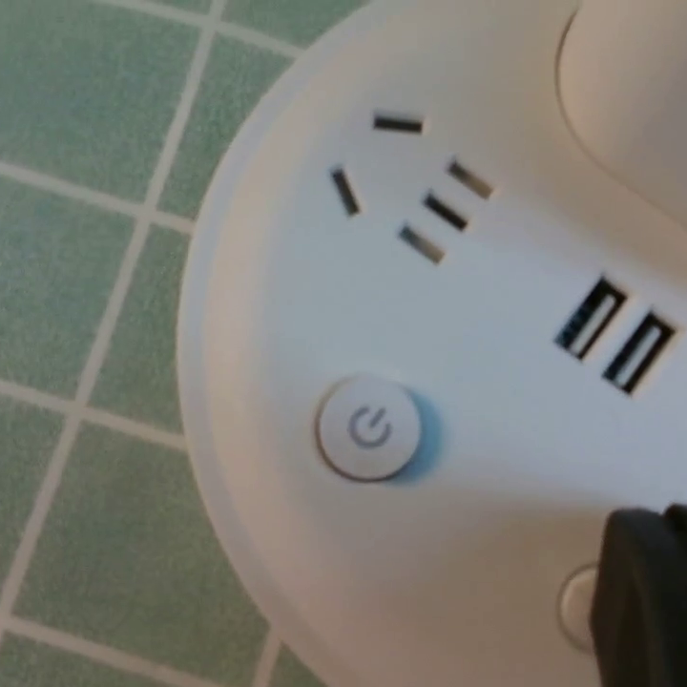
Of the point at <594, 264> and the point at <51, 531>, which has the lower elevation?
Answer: the point at <51, 531>
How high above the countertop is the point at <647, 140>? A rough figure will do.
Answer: 46 mm
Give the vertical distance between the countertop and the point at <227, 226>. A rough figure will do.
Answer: 29 mm
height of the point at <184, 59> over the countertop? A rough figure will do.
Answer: 0 mm
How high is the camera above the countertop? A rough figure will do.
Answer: 158 mm
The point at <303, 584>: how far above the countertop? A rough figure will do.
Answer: 31 mm
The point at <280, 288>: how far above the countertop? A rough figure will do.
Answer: 32 mm
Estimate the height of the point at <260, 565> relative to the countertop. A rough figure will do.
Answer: 29 mm
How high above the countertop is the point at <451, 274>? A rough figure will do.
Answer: 33 mm
